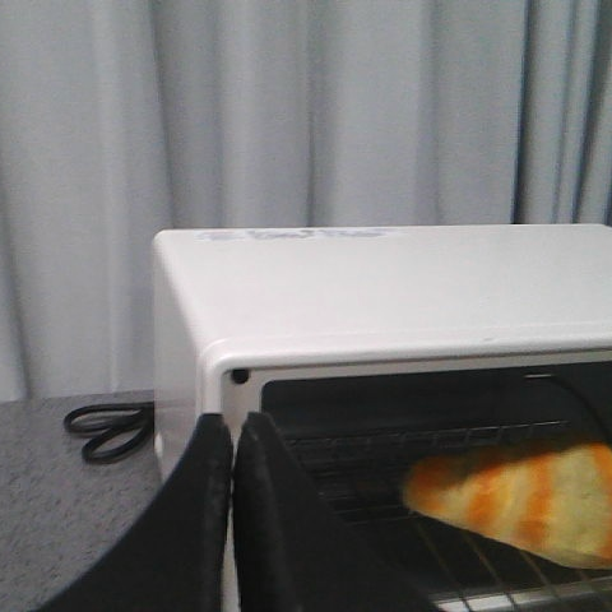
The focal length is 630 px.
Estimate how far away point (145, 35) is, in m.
0.522
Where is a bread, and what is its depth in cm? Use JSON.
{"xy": [559, 500], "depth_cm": 33.1}
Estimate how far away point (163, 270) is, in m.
0.362
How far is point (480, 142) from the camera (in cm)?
66.3
